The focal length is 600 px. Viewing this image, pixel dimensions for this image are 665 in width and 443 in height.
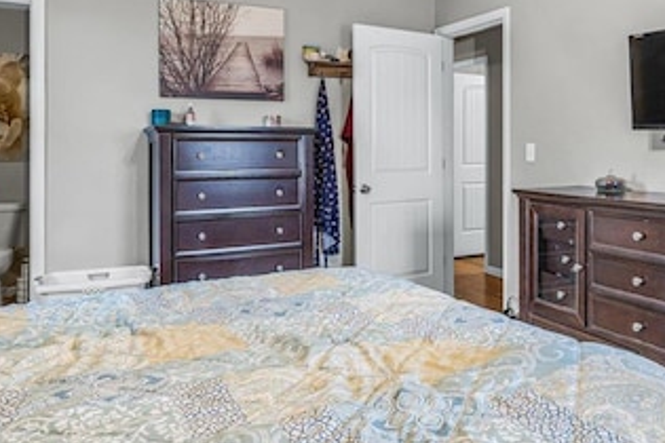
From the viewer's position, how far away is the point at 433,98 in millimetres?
4473

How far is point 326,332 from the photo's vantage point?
1538 mm

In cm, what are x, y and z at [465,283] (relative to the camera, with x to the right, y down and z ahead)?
(120, 54, 528)

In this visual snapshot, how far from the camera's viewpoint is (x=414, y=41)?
14.3 feet

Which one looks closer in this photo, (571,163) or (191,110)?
(571,163)

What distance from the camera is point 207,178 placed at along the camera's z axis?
3.55m

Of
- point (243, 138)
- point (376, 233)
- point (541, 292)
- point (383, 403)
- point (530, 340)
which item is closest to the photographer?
point (383, 403)

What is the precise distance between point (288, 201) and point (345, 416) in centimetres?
272

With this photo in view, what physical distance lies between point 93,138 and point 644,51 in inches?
127

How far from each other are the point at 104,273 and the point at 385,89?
7.15 feet

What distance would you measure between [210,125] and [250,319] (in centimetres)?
238

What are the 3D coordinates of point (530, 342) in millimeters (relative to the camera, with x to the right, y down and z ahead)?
(464, 278, 1370)

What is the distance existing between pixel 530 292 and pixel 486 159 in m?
2.92

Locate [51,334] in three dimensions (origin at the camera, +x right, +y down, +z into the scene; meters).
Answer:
(-0.66, 0.26, 1.60)

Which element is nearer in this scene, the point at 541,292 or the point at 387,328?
the point at 387,328

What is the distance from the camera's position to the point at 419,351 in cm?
137

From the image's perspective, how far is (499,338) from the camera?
1.43m

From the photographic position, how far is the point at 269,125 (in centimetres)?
400

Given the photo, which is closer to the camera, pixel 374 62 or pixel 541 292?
pixel 541 292

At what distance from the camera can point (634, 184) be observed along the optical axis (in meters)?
2.98

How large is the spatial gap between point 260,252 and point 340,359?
238 cm

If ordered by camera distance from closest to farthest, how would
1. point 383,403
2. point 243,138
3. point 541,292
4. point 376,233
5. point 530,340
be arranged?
point 383,403 → point 530,340 → point 541,292 → point 243,138 → point 376,233

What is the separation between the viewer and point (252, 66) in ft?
13.7
